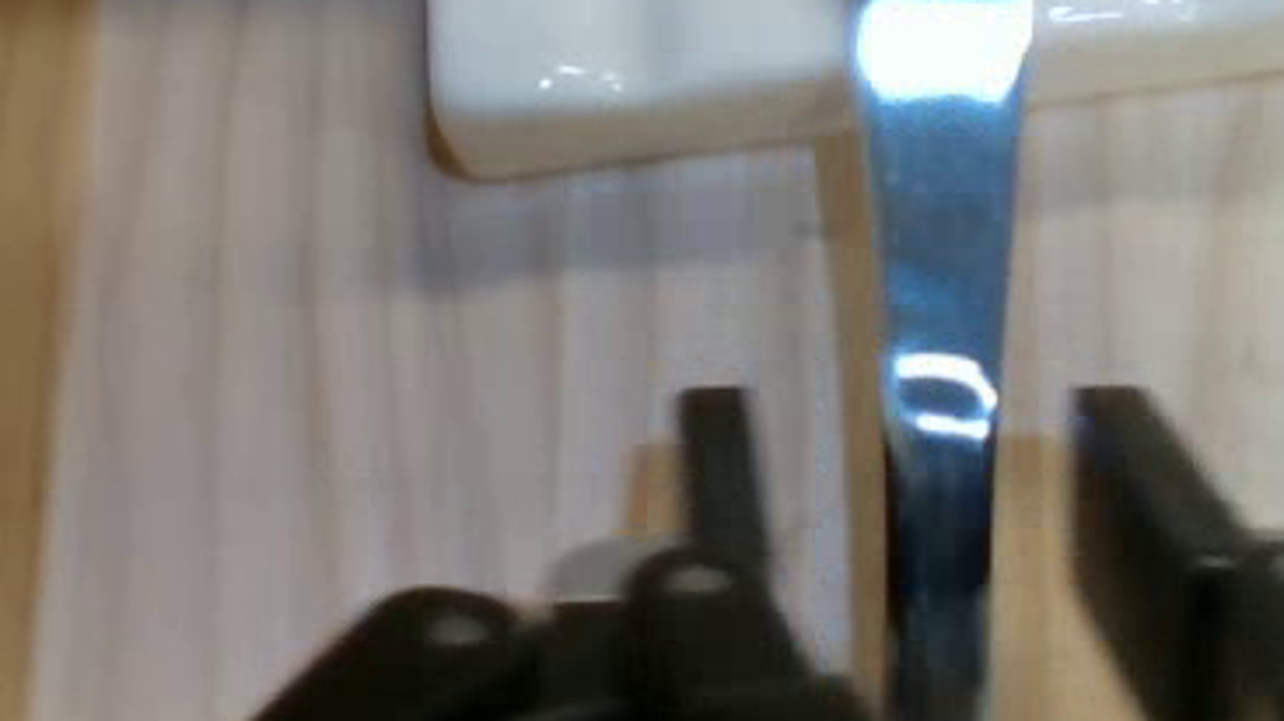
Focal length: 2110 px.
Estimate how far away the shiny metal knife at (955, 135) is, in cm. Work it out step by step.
True size ≈ 1.6 cm
Edges: (865, 131), (1015, 139)
Size in pixels = √((1015 − 865)² + (139 − 131)²) = 150 px
Distance = focal length × true size ÷ size in pixels = 2110 × 1.6 ÷ 150 = 22.5 cm
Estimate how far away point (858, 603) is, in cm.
23.4
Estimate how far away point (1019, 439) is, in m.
0.236
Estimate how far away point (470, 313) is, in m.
0.251
